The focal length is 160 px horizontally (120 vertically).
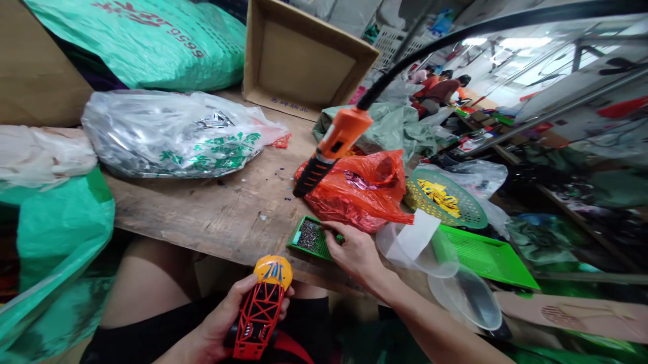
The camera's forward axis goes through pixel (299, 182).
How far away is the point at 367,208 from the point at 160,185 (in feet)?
1.416

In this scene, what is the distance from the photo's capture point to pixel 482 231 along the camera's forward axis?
0.644 meters

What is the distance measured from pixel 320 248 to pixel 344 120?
1.063ft

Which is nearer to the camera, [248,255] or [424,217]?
[248,255]

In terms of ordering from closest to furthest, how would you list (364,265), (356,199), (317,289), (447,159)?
1. (364,265)
2. (356,199)
3. (317,289)
4. (447,159)

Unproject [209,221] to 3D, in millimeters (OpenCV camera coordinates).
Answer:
(-177, 102, 317)

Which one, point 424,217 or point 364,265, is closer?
point 364,265

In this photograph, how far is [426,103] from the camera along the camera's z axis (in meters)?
2.563

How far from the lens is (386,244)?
402mm

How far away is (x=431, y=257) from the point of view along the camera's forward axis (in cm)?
44.7

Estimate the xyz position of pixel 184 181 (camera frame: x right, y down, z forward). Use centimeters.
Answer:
(-25.5, -0.5, 35.8)

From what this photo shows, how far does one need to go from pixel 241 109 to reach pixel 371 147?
0.399m

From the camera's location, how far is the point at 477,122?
6.790 ft

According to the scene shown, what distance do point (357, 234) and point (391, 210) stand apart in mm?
155

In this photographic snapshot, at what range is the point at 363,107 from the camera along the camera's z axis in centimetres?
14.0

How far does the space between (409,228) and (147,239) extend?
572 mm

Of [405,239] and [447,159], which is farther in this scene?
[447,159]

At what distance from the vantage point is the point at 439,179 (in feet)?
1.976

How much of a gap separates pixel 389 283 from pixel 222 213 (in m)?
0.331

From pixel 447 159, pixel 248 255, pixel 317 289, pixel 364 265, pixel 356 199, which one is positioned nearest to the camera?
pixel 364 265

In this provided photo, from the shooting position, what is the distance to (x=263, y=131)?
390mm

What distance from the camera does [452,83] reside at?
2530mm

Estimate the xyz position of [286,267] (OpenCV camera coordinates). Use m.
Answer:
(-0.021, 0.195, 0.278)
